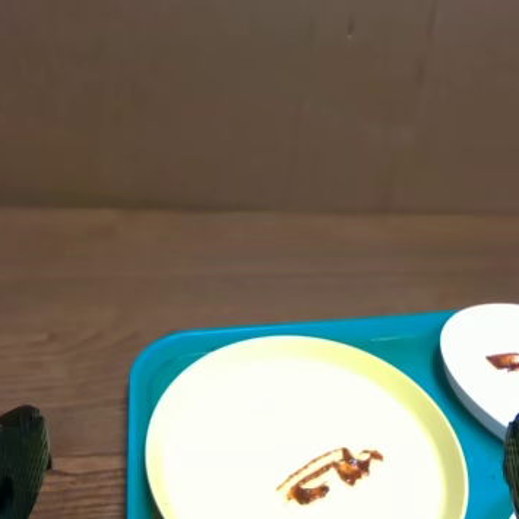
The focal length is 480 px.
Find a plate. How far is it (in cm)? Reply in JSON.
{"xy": [282, 399], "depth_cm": 32.6}
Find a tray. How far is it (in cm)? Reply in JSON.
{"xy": [399, 338], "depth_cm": 40.6}
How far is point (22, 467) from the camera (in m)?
0.09
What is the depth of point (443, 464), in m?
0.28
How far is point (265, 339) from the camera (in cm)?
35.4
